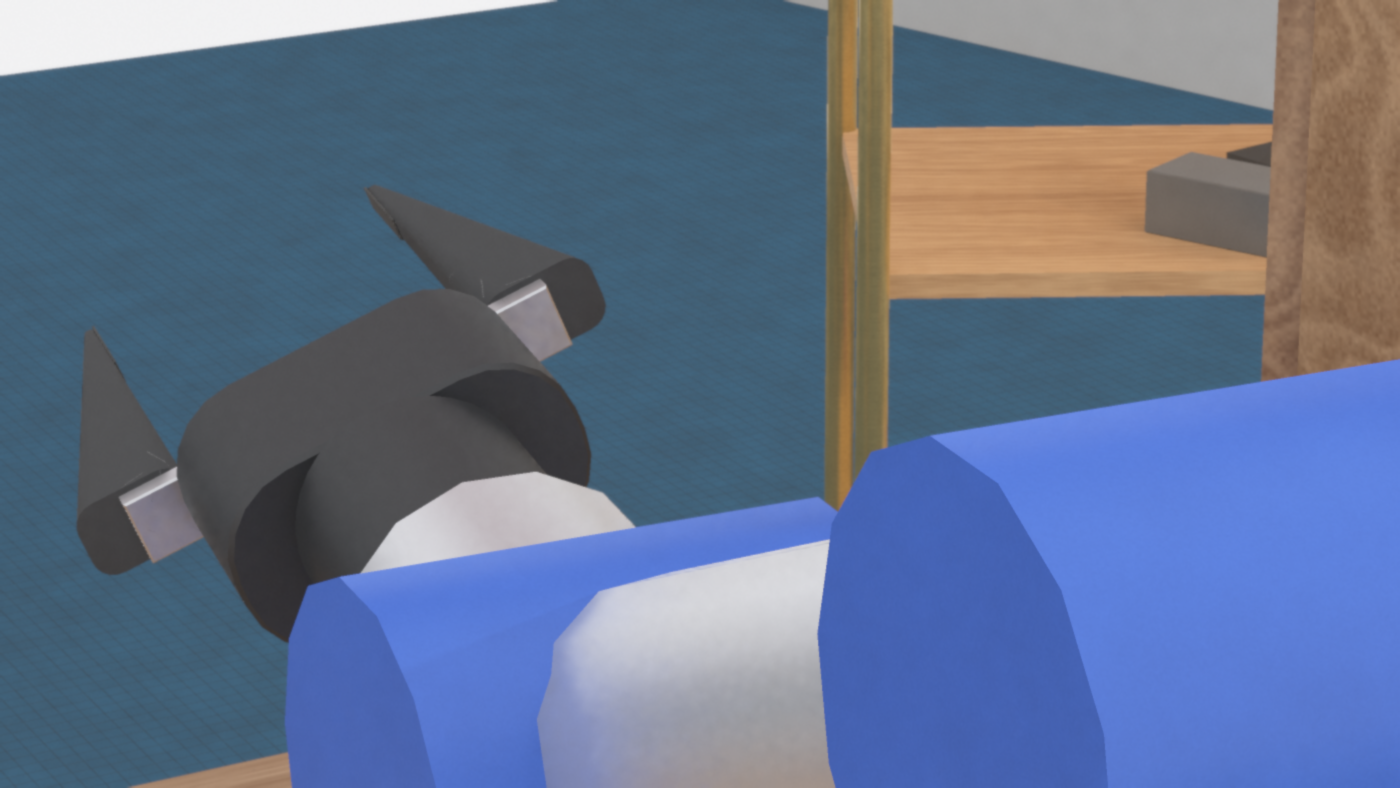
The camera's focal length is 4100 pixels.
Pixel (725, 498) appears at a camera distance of 385 centimeters.
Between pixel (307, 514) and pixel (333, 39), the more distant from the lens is pixel (333, 39).
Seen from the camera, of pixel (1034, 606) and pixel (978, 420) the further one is pixel (978, 420).
